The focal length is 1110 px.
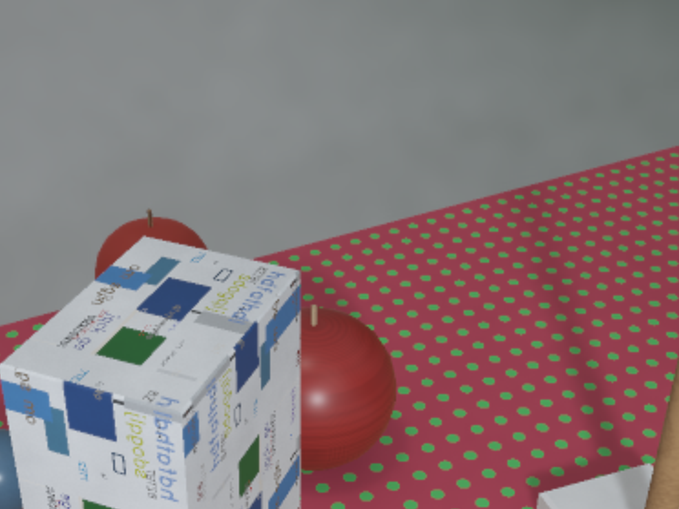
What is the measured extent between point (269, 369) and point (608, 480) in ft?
0.683

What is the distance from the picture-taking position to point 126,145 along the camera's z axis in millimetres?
2647

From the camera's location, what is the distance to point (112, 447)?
348 millimetres

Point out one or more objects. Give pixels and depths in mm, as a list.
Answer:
- box (161, 477): 346 mm

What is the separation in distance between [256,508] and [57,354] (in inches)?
4.05

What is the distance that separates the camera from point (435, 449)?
22.01 inches

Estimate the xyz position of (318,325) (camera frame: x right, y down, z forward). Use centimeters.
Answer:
(-1.0, 3.4, 52.0)

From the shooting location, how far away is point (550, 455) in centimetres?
55.7

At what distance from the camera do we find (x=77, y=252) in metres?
2.203

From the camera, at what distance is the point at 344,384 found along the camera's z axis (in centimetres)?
50.3

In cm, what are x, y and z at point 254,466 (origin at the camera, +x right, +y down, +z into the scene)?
(-3.1, 7.7, 39.9)

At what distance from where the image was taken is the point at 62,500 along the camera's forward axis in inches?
14.56

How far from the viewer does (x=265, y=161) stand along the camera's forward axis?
2.585 metres
